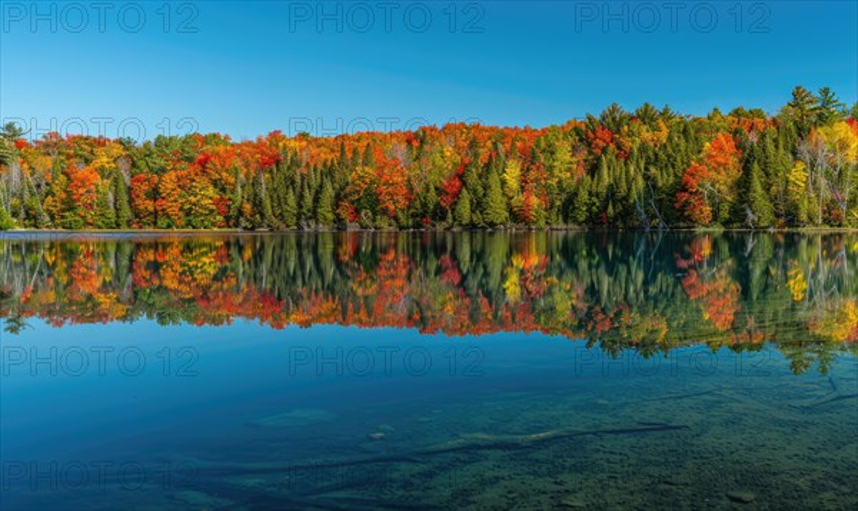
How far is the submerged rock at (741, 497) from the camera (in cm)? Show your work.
Edge pixels: (727, 496), (756, 497)
Real size ~ 29.1 cm
Size in the image = sqrt((756 - 727)**2 + (497 - 496)**2) = 29 px
Focal length ~ 660 px
Depth = focal length * real size / size in the image = 660 * 29.1 / 29 = 662.3 cm
